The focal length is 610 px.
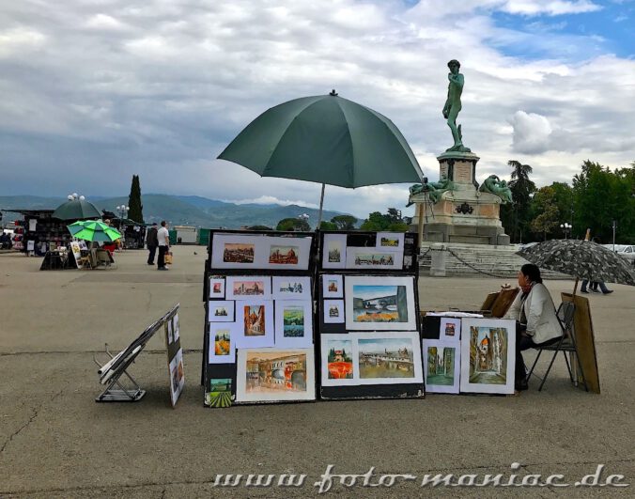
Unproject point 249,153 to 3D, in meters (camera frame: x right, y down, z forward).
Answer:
(-0.67, -0.94, 5.98)

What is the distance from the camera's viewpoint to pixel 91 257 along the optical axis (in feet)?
74.8

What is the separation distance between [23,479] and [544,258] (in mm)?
5293

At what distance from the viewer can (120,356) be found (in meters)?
5.61

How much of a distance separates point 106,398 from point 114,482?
191cm

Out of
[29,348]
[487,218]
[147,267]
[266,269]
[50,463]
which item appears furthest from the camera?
[487,218]

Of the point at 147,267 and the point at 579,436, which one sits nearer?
the point at 579,436

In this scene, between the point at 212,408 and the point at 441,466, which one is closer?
the point at 441,466

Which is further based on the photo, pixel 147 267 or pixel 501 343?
pixel 147 267

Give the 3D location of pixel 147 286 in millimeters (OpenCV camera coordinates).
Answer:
(-4807, 1039, 17297)

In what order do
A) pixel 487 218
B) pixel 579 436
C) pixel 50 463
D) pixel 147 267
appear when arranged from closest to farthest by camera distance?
pixel 50 463 < pixel 579 436 < pixel 147 267 < pixel 487 218

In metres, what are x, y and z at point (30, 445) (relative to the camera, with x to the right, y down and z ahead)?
(-2.17, 1.49, 4.62)

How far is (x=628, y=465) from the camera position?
4.52m

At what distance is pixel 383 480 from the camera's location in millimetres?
4160

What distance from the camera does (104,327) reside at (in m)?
10.1

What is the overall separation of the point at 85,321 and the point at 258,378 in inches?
235

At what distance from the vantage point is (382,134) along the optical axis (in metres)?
6.06

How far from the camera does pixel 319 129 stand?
5824 millimetres

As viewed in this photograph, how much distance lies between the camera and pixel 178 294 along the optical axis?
1546 cm

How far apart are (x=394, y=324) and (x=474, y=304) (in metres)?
8.90

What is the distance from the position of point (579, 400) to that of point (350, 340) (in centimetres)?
247

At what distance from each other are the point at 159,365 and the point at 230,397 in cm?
214

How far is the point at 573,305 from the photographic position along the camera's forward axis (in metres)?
6.69
